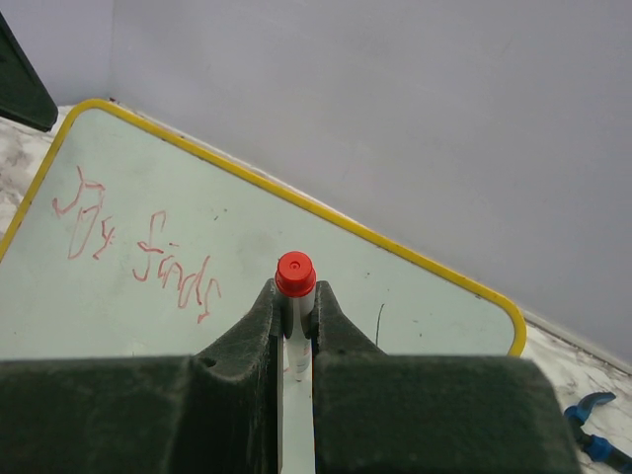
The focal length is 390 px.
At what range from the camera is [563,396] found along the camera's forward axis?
47.0 centimetres

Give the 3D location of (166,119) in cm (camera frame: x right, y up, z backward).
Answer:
(-29.7, 23.3, -74.8)

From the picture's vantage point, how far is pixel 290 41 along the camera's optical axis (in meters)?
0.608

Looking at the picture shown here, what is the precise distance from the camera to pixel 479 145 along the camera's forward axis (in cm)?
56.3

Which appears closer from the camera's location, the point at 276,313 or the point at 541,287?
the point at 276,313

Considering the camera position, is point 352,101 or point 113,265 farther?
point 352,101

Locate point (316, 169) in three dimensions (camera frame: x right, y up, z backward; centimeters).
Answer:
(-0.5, 12.2, -67.1)

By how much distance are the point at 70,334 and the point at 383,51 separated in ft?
1.742

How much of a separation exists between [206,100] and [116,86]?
0.217 metres

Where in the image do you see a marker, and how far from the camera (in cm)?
(294, 274), 9.9 cm

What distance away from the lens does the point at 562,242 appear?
1.866 feet

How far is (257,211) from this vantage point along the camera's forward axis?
0.223m

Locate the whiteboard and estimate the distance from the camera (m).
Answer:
(326, 237), 0.217 m

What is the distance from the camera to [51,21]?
2.031ft

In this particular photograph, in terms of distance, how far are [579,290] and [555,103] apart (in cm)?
28.3

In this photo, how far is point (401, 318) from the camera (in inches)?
8.17

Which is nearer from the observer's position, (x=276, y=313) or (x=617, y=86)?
(x=276, y=313)

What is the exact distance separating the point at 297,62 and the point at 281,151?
0.148 m

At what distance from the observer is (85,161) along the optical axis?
0.238m
